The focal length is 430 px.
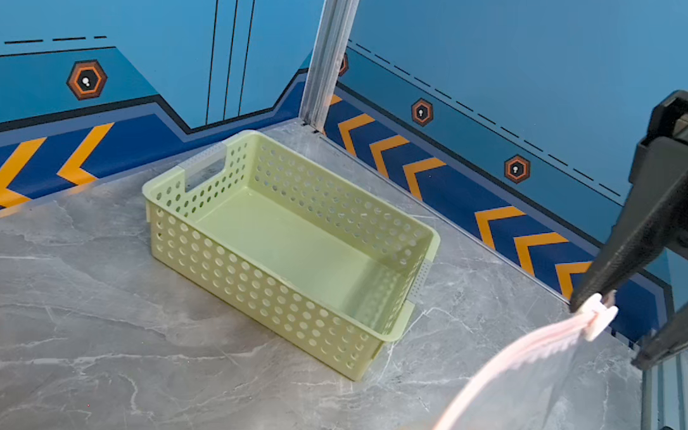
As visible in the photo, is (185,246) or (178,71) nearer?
(185,246)

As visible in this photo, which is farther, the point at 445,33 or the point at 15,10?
the point at 445,33

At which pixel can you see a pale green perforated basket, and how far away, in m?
[298,252], 0.563 m

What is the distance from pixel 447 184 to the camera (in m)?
0.820

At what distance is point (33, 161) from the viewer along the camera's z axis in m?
0.508

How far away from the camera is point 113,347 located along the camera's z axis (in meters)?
0.390

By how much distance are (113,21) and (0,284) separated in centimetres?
29.3

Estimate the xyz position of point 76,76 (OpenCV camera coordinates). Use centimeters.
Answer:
(-30.3, -14.5, 50.6)

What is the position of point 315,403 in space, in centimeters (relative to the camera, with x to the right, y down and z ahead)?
(-2.9, 17.5, 40.9)

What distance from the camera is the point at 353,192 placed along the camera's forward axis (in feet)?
1.894

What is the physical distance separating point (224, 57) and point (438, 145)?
0.396 metres

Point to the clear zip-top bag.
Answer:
(512, 411)

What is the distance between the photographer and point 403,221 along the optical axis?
0.561 m

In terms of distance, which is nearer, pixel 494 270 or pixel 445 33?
pixel 494 270

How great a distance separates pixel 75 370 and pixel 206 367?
0.353ft

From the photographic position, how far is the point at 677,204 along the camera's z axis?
19.8 centimetres

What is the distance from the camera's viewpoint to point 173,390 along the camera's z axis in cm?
37.5

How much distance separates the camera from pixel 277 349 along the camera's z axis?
0.443m

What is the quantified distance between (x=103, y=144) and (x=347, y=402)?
0.441m
